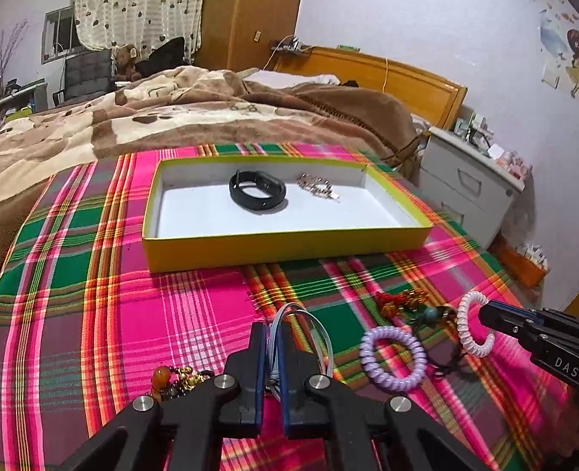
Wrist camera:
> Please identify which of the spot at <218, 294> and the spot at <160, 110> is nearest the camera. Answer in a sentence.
The spot at <218, 294> is closest.
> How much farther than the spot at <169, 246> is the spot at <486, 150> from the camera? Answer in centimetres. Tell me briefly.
Close to 62 cm.
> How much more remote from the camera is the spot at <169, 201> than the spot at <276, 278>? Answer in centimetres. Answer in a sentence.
I'd say 6 cm.
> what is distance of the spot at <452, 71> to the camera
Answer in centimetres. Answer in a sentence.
The camera is 98 cm from the spot at <452, 71>.
